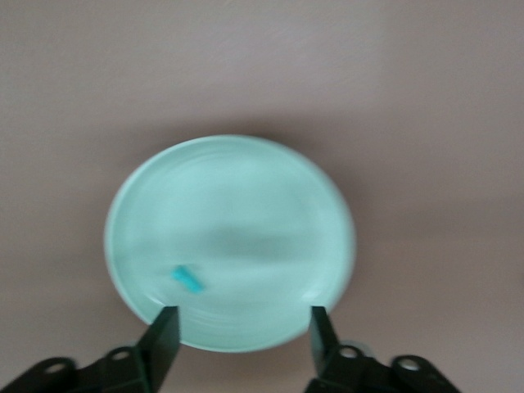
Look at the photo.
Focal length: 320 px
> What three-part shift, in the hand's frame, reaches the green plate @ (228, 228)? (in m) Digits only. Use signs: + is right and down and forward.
(-0.022, -0.027, +0.117)
